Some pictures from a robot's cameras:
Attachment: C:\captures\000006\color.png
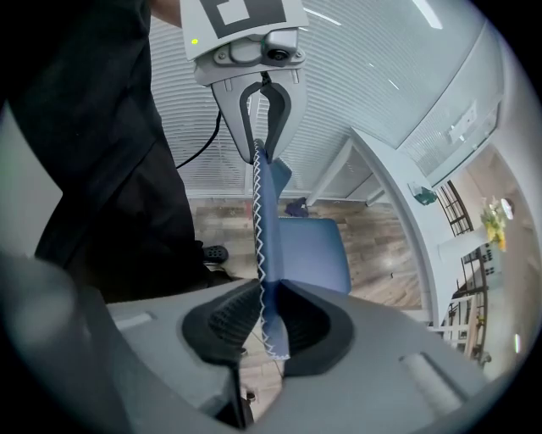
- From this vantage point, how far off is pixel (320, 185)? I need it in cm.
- 96.8 cm.
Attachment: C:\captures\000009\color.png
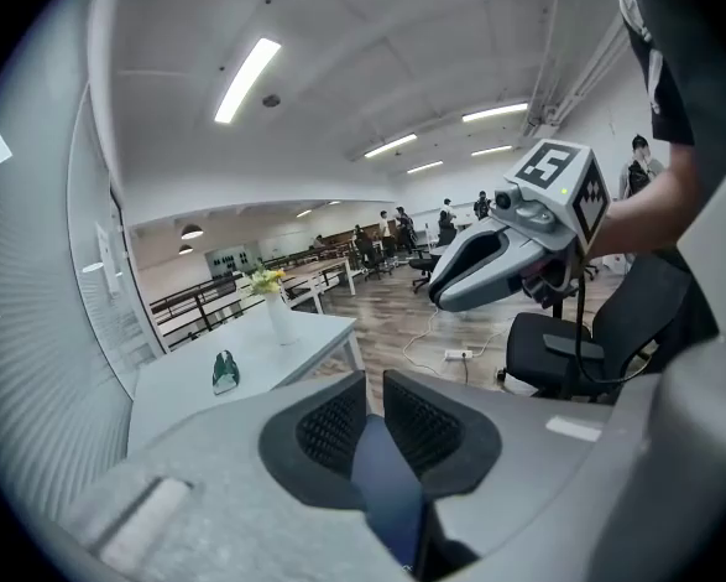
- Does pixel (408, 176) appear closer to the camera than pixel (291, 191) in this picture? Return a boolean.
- False
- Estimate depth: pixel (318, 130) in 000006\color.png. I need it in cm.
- 62.0 cm.
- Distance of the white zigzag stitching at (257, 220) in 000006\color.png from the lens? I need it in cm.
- 12.0 cm.
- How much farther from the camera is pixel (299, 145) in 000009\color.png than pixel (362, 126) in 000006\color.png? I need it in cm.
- 283.7 cm.
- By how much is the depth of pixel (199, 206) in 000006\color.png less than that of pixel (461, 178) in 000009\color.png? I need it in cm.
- 376.9 cm.
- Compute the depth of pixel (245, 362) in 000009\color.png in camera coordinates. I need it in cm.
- 68.5 cm.
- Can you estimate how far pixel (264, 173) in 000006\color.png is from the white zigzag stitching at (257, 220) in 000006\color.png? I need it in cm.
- 5.5 cm.
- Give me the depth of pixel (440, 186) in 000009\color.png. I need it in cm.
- 513.7 cm.
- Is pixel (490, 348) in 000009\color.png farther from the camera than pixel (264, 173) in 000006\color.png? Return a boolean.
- True
